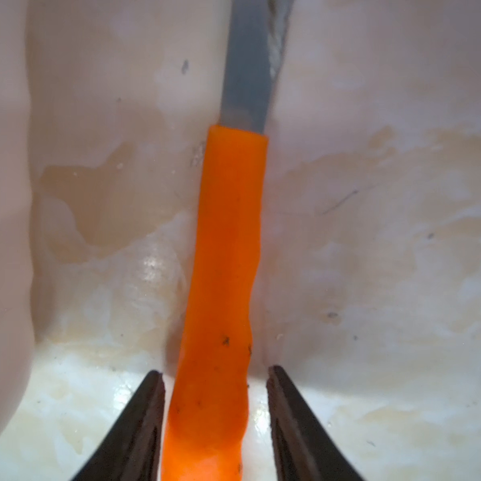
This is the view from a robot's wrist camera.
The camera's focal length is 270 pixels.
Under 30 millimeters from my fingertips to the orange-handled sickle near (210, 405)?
Yes.
